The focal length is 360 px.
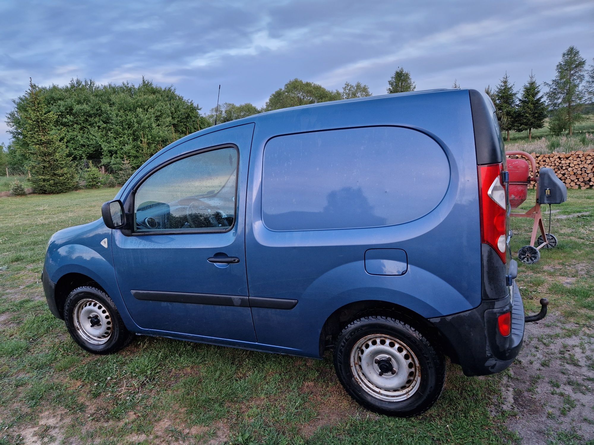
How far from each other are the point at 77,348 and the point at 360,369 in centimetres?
271

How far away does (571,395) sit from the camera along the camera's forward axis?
240 cm

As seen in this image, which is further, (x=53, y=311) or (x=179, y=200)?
(x=53, y=311)

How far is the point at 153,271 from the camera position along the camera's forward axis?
2771 millimetres

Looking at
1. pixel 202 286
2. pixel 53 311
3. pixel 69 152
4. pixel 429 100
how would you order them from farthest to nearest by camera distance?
pixel 69 152
pixel 53 311
pixel 202 286
pixel 429 100

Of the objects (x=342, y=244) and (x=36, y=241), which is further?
(x=36, y=241)

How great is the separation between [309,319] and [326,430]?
0.67m

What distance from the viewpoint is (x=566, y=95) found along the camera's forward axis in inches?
1350

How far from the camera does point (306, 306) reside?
2.33 m

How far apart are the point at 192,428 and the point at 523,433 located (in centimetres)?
200

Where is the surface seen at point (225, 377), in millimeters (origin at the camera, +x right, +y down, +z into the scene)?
(-550, 1203, 2805)

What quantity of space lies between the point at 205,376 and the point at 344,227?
1682 millimetres

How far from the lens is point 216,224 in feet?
8.46

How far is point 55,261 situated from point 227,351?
174cm

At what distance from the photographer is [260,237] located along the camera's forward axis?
2.37 metres

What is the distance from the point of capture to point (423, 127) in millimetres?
2023

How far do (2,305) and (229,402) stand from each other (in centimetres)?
378

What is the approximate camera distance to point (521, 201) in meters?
5.24

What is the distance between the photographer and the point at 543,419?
2205mm

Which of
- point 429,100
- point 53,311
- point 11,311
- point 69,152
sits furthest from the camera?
point 69,152

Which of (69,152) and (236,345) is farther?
(69,152)

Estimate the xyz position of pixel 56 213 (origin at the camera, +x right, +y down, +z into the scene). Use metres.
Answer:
(-8.67, -0.32, 13.09)

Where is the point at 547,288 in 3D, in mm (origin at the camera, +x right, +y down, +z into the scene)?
(2934, 774, 4246)
